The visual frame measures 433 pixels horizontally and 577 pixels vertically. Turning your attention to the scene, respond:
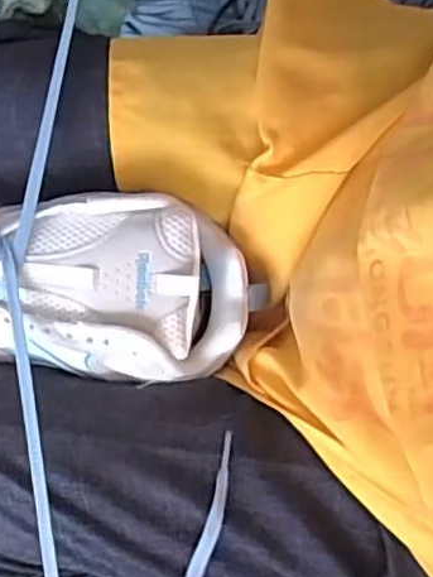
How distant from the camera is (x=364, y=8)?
471 millimetres

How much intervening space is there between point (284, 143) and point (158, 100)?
7.7 centimetres

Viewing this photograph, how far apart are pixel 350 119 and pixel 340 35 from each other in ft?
0.199

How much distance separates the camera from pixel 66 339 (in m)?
0.393

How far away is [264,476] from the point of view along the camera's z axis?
38.7cm

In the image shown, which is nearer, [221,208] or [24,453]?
[24,453]

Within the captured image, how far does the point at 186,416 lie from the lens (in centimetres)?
40.1

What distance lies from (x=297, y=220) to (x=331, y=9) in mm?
143

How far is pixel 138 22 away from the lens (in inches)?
30.66

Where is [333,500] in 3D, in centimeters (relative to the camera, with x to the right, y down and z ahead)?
(5.9, 10.8, 38.6)

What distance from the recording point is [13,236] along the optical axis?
0.399m

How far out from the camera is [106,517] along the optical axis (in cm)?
38.6

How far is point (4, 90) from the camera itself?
1.345 feet

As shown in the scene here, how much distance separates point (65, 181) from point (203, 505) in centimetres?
19.8

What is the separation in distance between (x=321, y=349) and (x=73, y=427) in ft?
0.453

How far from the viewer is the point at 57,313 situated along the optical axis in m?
0.393

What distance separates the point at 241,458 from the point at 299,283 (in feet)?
0.322

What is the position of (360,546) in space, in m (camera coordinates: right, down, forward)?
(0.072, 0.130, 0.385)

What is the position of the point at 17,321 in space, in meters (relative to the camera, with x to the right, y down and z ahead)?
(-0.111, 0.018, 0.395)
